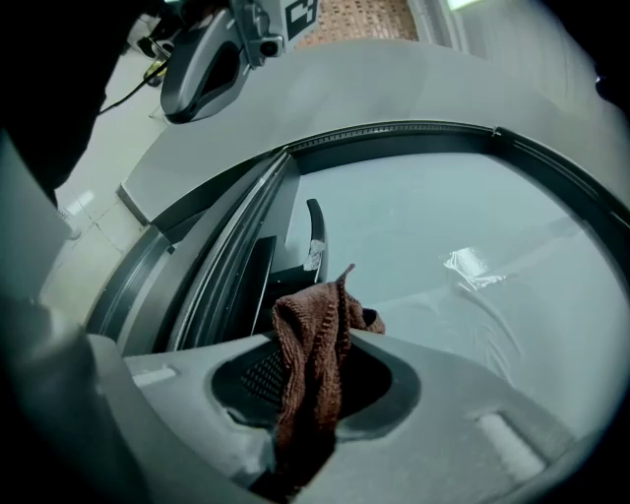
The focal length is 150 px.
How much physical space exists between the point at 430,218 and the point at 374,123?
1.284ft

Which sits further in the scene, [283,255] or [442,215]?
[442,215]

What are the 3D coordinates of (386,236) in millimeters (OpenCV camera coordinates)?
(86, -17, 173)

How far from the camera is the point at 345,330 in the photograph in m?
0.085

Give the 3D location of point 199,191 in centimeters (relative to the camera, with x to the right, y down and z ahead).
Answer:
(-48.4, -24.5, 50.3)

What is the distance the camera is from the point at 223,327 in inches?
3.18

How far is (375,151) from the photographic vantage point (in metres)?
0.364

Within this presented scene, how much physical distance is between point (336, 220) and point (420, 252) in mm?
123

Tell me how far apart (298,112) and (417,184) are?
403mm

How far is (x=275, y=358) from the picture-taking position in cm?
7.0

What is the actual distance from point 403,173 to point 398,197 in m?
0.111

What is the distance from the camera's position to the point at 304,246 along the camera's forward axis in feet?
0.656

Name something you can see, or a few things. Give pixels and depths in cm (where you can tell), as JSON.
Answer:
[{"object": "glass", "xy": [463, 246]}, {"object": "cloth", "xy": [313, 335], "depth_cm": 7.8}, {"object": "black window handle", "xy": [316, 227]}]

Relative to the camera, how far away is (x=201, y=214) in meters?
0.557

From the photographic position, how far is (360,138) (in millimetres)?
345

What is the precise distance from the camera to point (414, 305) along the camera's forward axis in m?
0.111

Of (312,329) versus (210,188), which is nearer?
(312,329)

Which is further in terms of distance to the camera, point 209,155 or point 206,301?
point 209,155
